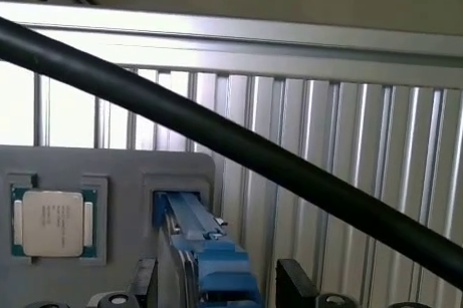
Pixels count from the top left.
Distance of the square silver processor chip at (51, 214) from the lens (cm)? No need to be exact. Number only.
25
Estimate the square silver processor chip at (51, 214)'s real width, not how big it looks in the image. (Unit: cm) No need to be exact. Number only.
4
